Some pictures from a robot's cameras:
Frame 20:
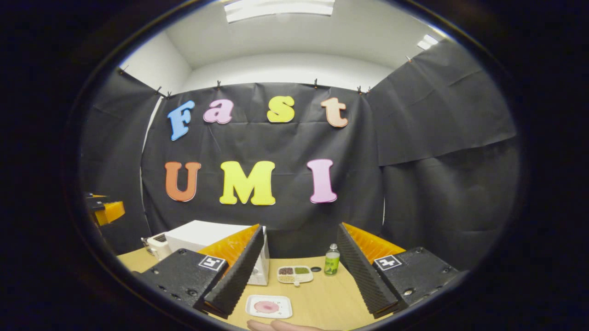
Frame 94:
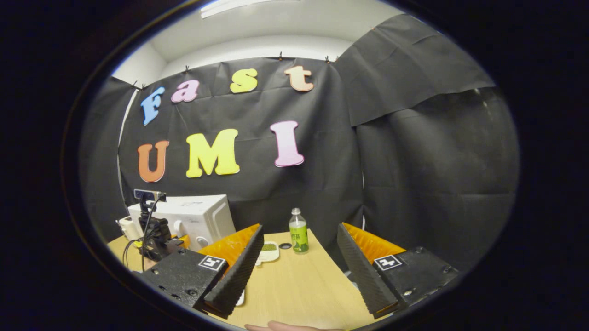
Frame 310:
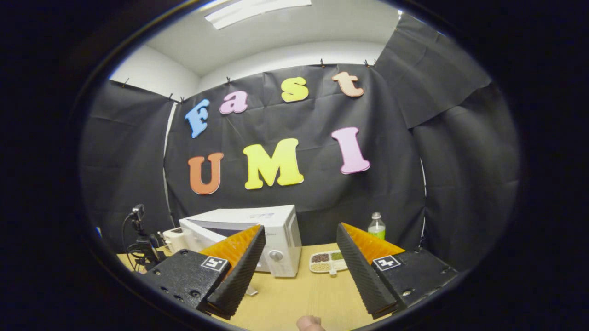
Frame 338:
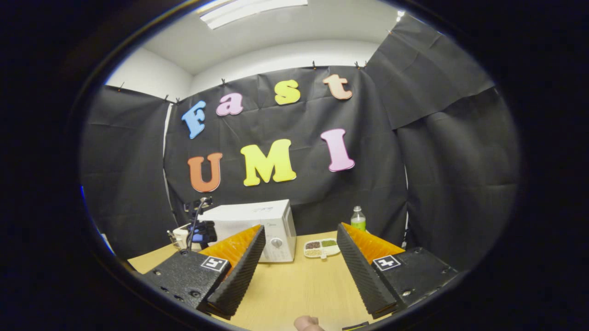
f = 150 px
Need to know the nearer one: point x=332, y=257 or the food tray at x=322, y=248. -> For point x=332, y=257 versus the food tray at x=322, y=248, closer to the camera is point x=332, y=257.
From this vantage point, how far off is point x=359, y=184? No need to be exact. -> Along the camera's viewing axis, point x=359, y=184 is 85 centimeters out.
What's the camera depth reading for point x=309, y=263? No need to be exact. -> By my estimate, point x=309, y=263 is 47 centimeters from the camera.
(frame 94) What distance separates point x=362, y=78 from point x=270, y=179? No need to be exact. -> The segment joining point x=362, y=78 and point x=270, y=179 has a length of 90 centimeters.
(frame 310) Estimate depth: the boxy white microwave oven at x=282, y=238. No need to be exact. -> The image puts the boxy white microwave oven at x=282, y=238 at a depth of 37 centimeters.
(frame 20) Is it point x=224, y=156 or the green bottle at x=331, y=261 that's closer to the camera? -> Out of point x=224, y=156 and the green bottle at x=331, y=261, closest to the camera is the green bottle at x=331, y=261.
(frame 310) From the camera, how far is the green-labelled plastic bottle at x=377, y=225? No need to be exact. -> The camera is separated from the green-labelled plastic bottle at x=377, y=225 by 40 centimeters.
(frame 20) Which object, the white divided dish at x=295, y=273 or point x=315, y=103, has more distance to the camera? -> In terms of distance to the camera, between the white divided dish at x=295, y=273 and point x=315, y=103 the larger belongs to point x=315, y=103.
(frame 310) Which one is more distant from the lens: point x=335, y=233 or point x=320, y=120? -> Of the pair point x=335, y=233 and point x=320, y=120, the one farther out is point x=320, y=120.
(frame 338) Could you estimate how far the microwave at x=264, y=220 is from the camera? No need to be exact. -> The microwave at x=264, y=220 lies at roughly 48 centimeters from the camera.
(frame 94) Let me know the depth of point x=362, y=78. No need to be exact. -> Point x=362, y=78 sits 68 centimeters from the camera.
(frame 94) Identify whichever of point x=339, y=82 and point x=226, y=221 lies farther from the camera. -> Comparing point x=339, y=82 with point x=226, y=221, the object at greater depth is point x=339, y=82.
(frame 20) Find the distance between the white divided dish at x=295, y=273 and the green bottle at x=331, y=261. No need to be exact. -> The white divided dish at x=295, y=273 and the green bottle at x=331, y=261 sit about 20 centimeters from each other.
